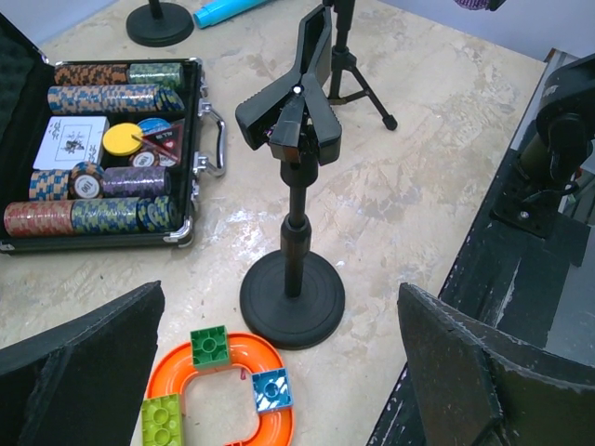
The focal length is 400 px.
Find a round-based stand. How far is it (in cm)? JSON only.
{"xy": [294, 321], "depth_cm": 39.5}
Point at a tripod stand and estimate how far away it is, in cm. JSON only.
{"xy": [343, 59], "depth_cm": 50.3}
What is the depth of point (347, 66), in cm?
51.0
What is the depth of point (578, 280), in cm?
44.2
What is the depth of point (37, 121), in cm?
50.1
